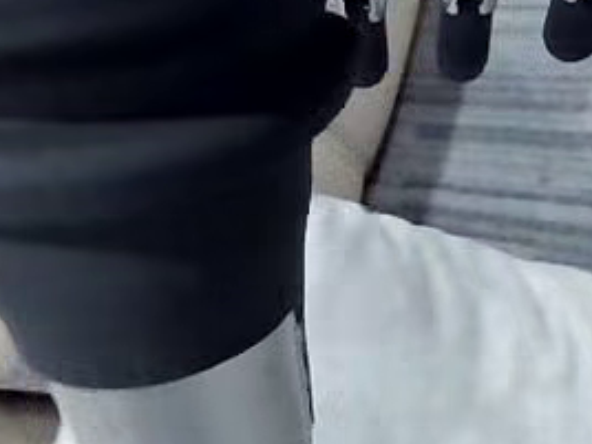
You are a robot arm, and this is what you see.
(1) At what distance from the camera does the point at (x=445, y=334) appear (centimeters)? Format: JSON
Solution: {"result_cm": 35.6}
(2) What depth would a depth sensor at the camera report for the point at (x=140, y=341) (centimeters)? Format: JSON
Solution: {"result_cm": 6.4}
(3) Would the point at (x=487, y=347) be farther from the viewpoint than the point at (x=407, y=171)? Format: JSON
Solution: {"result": false}
